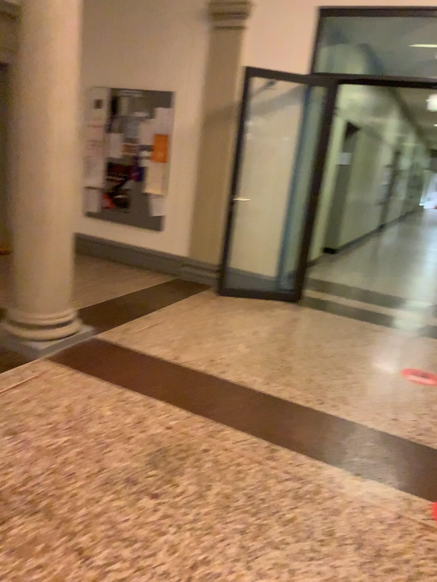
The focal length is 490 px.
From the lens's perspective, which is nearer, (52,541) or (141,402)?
(52,541)

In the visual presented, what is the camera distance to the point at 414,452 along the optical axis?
2637mm

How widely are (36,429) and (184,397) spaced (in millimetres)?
872

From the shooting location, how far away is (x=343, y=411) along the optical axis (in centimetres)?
300

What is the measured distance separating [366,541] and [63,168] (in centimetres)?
267

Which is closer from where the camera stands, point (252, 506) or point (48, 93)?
point (252, 506)

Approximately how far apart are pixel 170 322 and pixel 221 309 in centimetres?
69

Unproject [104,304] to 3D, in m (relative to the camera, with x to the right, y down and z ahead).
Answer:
(-1.03, 0.18, 4.41)

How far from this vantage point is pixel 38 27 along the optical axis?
2.90 metres

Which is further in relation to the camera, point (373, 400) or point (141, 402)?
point (373, 400)

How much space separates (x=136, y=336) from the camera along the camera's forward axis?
3771 mm

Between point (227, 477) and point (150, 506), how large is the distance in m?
0.41

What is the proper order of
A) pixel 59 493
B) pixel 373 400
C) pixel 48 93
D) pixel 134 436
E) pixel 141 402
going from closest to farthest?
pixel 59 493
pixel 134 436
pixel 141 402
pixel 48 93
pixel 373 400

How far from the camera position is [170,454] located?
2.35 metres

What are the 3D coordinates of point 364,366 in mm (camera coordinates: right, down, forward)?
(1133, 630, 3758)

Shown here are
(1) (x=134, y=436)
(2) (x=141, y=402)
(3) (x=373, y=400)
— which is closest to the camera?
(1) (x=134, y=436)

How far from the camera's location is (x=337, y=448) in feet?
8.48

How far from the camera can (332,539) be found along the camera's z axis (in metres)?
1.94

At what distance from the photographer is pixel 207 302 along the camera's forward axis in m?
4.85

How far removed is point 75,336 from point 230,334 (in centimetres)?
126

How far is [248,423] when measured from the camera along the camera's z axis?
2.73m

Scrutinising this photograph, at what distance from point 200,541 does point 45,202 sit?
7.32 ft

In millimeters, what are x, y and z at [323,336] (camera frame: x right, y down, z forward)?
(933, 459, 4297)
